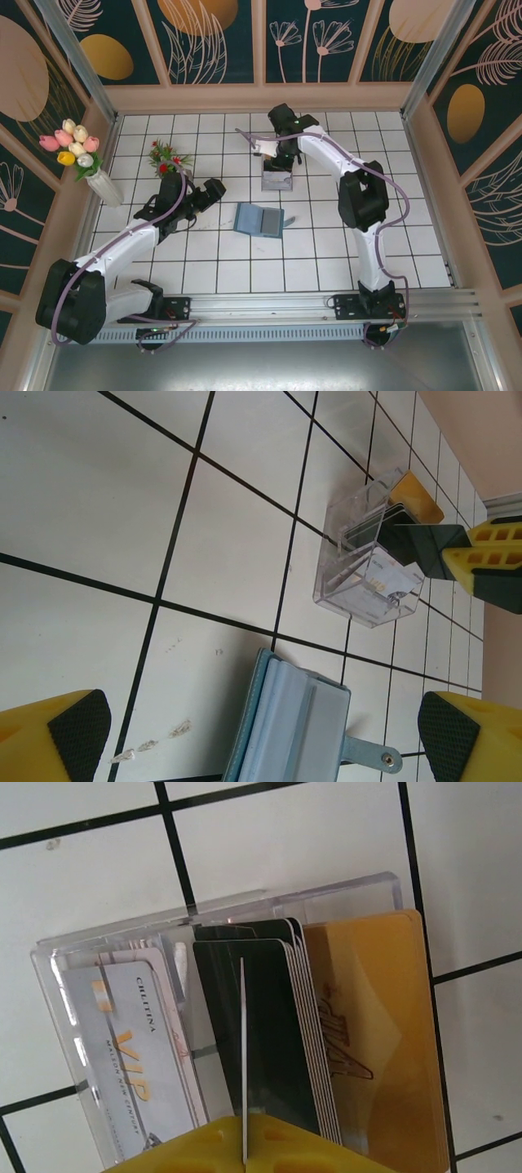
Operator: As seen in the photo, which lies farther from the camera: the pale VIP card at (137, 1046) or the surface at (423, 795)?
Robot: the surface at (423, 795)
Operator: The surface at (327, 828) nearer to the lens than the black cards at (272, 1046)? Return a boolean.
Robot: false
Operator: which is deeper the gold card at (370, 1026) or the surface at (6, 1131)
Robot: the surface at (6, 1131)
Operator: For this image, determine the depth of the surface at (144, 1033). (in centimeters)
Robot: 13.0 centimetres
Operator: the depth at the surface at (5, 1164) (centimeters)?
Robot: 16.4 centimetres
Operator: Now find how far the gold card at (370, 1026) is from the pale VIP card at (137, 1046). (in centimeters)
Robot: 7.5 centimetres
